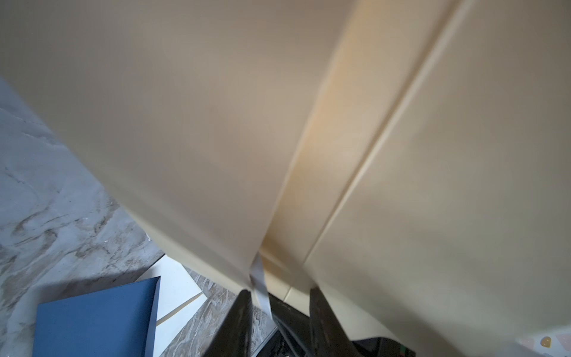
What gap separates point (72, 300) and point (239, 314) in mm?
276

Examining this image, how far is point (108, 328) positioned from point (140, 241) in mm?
99

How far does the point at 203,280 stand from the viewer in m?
0.346

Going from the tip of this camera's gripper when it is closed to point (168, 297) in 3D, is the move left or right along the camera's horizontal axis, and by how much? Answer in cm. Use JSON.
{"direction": "left", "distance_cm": 17.2}

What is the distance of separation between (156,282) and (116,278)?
0.049 m

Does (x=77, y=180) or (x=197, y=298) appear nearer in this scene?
(x=77, y=180)

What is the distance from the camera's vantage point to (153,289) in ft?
0.924

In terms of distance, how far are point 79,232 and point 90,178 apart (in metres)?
0.059

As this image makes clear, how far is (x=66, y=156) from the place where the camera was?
223 millimetres

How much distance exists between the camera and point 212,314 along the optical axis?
1.169ft

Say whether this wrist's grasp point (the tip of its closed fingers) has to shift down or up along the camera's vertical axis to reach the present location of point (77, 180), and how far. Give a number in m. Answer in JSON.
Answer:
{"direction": "up", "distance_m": 0.057}

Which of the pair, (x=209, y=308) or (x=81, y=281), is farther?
(x=209, y=308)

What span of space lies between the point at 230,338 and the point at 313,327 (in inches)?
1.43

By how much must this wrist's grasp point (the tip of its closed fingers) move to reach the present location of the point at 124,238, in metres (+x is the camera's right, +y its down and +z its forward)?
(-0.207, 0.013, 0.167)

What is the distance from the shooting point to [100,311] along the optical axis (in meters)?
0.240

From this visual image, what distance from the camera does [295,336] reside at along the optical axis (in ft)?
0.358

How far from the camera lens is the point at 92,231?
23.9 centimetres

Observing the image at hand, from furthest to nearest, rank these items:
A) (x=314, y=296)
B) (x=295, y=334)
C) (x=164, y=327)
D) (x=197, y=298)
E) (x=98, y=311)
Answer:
(x=197, y=298) > (x=164, y=327) > (x=98, y=311) > (x=295, y=334) > (x=314, y=296)

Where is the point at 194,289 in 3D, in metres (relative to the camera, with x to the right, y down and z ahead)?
(-0.146, 0.160, 0.332)

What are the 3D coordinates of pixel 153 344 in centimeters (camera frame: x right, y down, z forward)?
(-18.0, 20.7, 27.9)

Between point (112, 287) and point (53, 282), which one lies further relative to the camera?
point (112, 287)

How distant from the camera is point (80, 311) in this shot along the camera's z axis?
0.749ft

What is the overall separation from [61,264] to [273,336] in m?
0.419

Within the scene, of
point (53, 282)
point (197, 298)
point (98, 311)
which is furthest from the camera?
point (197, 298)

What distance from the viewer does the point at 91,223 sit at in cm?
23.8

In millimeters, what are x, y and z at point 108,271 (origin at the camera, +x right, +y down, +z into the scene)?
(-217, 100, 250)

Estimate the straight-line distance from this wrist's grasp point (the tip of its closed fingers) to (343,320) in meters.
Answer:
0.042
